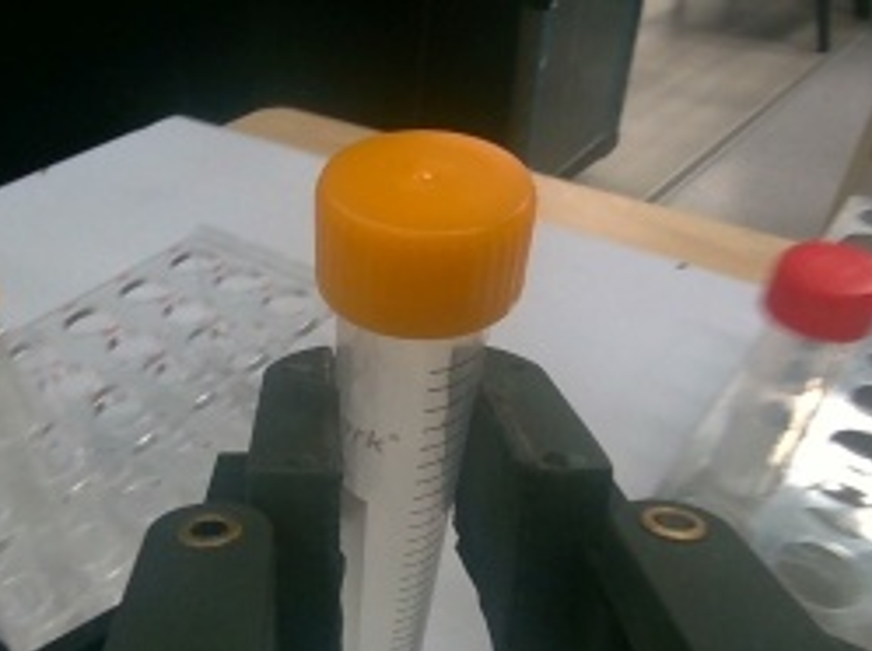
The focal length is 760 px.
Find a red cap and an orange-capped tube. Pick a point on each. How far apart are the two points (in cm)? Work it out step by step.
Red cap: pixel (831, 288), depth ≈ 14.2 cm
Orange-capped tube: pixel (421, 190), depth ≈ 6.2 cm
Offset across the image ≈ 8.6 cm
Depth offset = 14.2 - 6.2 = 8.0 cm
Straight-line distance = √(offset across the image² + depth offset²) = √(8.6² + 8.0²) = 11.7 cm
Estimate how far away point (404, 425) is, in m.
0.079
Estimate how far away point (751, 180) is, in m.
2.051
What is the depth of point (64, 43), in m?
0.950
